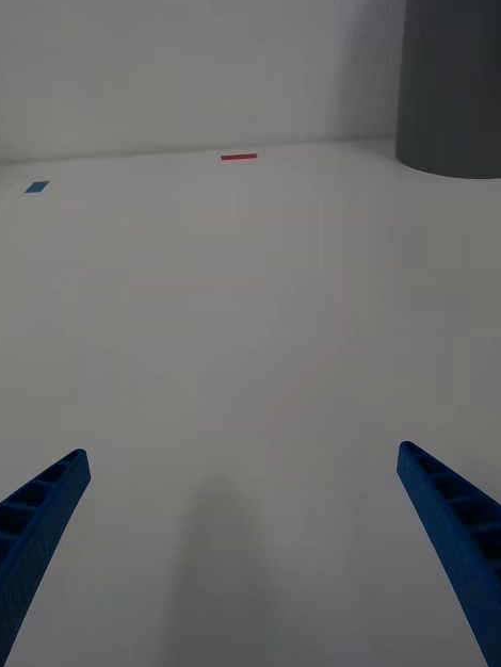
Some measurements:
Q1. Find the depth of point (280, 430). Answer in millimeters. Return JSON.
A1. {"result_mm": 207}

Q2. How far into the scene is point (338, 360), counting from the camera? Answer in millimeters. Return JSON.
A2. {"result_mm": 244}

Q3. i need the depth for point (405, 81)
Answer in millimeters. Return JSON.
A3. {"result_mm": 459}

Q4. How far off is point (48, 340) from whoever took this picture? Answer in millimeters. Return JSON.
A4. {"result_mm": 271}

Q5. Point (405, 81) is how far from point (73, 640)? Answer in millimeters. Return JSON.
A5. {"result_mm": 548}

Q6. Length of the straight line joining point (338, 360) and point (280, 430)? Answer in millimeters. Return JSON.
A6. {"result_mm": 61}

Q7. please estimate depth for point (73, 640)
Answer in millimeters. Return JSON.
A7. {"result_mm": 143}

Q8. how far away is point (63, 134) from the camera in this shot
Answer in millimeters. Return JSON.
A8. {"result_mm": 545}

